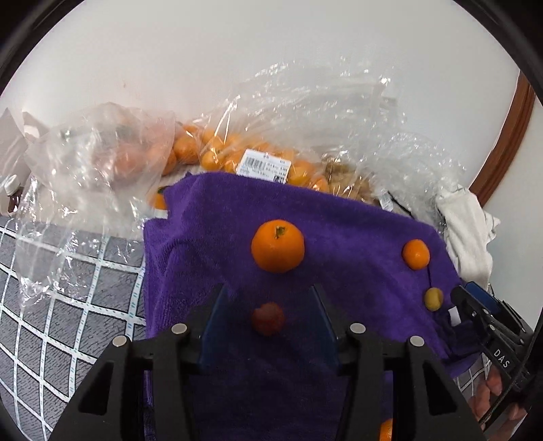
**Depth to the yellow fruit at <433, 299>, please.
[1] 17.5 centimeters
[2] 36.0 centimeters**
1

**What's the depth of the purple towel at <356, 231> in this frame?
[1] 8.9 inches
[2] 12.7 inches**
1

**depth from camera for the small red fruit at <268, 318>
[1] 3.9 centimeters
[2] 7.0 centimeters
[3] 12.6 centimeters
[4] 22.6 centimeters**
3

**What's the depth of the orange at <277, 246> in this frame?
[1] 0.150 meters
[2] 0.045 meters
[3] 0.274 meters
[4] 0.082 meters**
1

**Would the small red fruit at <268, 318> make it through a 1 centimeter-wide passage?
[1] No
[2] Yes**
1

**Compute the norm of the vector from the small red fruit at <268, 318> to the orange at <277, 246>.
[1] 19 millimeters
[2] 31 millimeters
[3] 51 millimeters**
3

